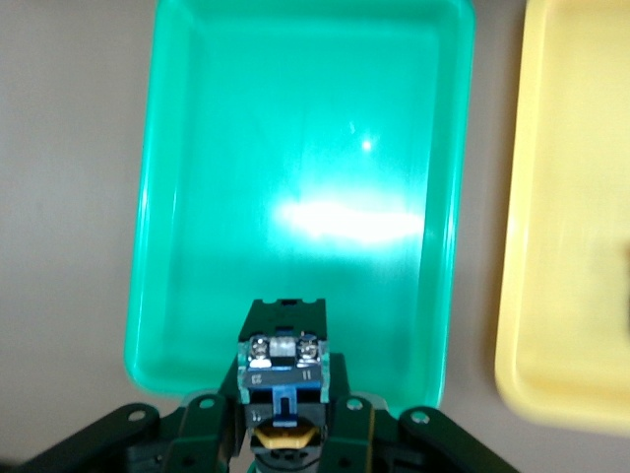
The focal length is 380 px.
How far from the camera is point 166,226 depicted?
1.050 ft

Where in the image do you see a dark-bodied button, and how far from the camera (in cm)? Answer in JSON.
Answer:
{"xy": [283, 357], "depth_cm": 12.3}

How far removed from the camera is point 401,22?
30.4 centimetres

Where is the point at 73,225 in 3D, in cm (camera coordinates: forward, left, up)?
(33.5, 21.6, 1.1)

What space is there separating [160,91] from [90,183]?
0.350 feet

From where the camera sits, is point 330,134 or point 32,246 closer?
point 330,134

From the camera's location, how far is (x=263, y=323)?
136 millimetres

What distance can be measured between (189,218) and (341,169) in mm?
135

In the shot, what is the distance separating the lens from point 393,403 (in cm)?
29.8

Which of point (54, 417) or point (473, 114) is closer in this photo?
point (473, 114)

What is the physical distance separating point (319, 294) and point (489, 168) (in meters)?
0.171

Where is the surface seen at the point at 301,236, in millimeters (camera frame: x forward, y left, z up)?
(316, 13, 1)

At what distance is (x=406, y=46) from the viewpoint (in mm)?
312

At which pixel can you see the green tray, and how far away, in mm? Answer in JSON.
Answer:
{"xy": [295, 149], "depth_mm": 318}

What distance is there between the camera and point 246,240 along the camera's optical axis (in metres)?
0.320

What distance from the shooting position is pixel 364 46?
0.315m

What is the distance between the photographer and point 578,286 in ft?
0.971

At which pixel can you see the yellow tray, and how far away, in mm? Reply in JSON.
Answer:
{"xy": [572, 247], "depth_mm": 297}

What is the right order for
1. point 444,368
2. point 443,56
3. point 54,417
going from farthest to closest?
point 54,417, point 443,56, point 444,368

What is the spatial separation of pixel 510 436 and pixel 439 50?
0.315 metres
